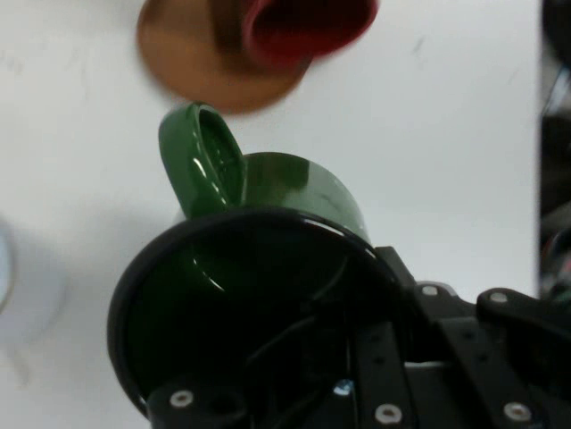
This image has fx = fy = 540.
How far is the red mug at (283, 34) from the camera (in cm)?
41.3
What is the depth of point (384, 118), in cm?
46.1
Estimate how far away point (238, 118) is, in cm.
45.2
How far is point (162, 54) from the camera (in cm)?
44.6
